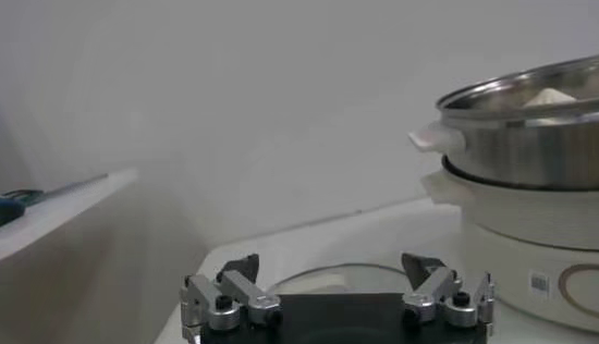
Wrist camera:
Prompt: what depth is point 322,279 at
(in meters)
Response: It's 0.528 m away.

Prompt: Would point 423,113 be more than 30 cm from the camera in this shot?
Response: yes

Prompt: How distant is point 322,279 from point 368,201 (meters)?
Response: Estimated: 0.257 m.

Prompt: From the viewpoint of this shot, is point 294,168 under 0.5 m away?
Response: no

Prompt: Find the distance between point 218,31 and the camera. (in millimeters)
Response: Point 218,31 sits about 668 mm away.

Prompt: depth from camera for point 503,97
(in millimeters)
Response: Around 480 mm.

